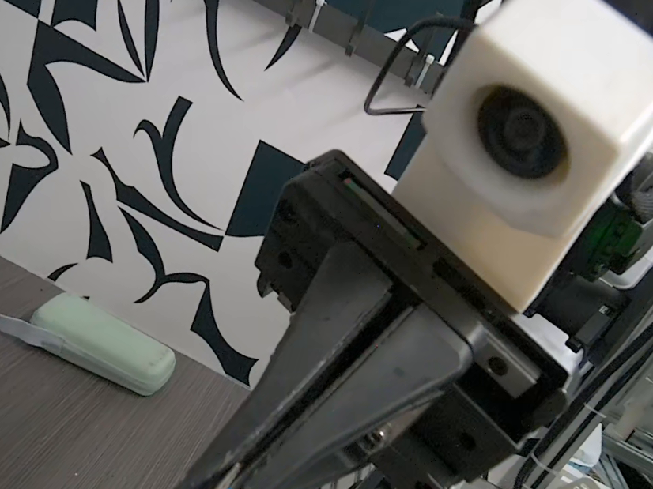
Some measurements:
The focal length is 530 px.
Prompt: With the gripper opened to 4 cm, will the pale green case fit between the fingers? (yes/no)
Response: No.

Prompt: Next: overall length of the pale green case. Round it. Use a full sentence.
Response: End to end, the pale green case spans about 18 cm.

